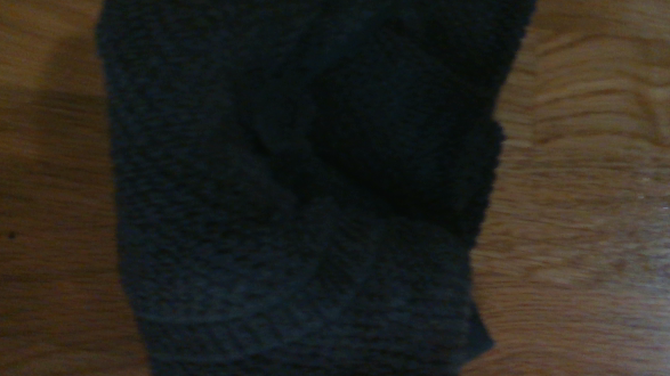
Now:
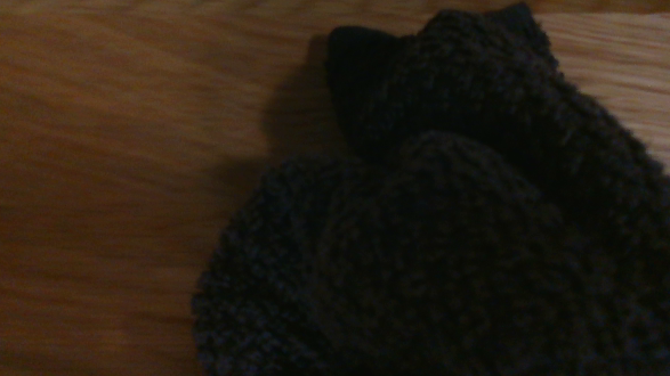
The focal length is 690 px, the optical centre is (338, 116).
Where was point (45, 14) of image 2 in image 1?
out of view
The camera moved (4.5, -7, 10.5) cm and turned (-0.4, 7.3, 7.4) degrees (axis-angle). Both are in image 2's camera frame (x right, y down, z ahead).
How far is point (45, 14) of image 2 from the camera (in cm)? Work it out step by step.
Match in image 1: out of view, so can't triangulate
Depth ≈ 19.0 cm
